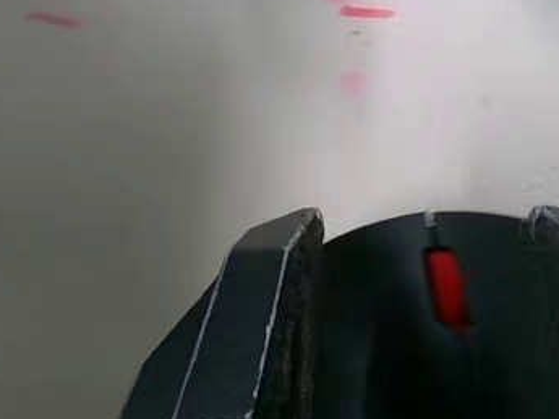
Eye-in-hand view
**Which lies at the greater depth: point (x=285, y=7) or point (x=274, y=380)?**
point (x=285, y=7)

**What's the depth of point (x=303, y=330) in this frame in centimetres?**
around 7.5 centimeters

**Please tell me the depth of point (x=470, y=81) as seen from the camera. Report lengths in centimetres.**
around 15.5 centimeters

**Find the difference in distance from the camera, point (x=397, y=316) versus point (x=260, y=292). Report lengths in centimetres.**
around 4.0 centimeters

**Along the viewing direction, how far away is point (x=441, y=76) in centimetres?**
around 15.6 centimeters

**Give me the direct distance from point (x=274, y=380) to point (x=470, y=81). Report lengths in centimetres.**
around 11.5 centimeters

